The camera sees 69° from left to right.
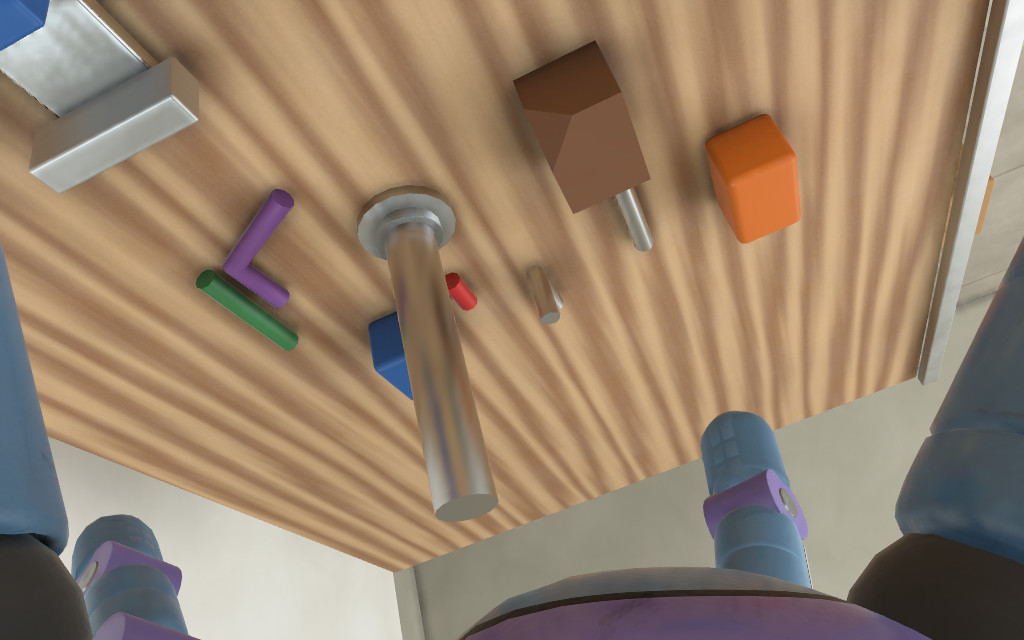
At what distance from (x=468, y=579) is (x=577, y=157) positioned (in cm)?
266.7

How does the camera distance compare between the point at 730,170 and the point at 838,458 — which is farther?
the point at 838,458

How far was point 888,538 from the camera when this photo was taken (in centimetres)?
243.0

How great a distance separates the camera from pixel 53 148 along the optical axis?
382 mm

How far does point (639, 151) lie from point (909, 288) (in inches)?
19.10

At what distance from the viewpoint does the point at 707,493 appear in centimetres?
270.5

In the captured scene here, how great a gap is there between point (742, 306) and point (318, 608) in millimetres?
1097

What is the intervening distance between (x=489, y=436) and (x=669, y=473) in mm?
2084

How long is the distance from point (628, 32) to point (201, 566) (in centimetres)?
109.9

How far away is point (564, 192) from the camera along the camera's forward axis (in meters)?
0.48

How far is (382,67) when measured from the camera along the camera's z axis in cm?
43.2

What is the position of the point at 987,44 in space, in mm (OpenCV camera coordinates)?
(333, -193, 525)

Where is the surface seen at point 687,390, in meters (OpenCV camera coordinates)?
(0.204, 0.082, 0.872)

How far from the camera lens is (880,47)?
51.0 centimetres

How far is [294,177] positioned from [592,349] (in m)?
0.36

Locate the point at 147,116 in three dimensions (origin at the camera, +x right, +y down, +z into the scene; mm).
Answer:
(-180, -101, 371)

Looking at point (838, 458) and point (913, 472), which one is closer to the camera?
point (913, 472)

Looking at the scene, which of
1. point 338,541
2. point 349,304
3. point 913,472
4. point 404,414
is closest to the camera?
point 913,472

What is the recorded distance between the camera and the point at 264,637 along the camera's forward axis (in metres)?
1.27

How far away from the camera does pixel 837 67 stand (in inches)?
20.31

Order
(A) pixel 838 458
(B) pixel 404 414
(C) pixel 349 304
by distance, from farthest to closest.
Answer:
(A) pixel 838 458
(B) pixel 404 414
(C) pixel 349 304

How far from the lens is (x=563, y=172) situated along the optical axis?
464mm

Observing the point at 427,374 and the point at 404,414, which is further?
the point at 404,414
